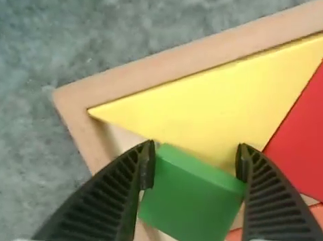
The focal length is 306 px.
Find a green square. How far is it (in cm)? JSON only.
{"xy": [193, 202], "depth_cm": 11.5}
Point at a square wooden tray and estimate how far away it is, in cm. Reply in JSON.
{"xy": [223, 45], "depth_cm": 11.3}
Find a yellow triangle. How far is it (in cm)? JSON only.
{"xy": [223, 100], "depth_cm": 11.8}
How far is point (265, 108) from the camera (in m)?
0.12
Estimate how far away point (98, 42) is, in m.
0.11
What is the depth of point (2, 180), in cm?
13.1
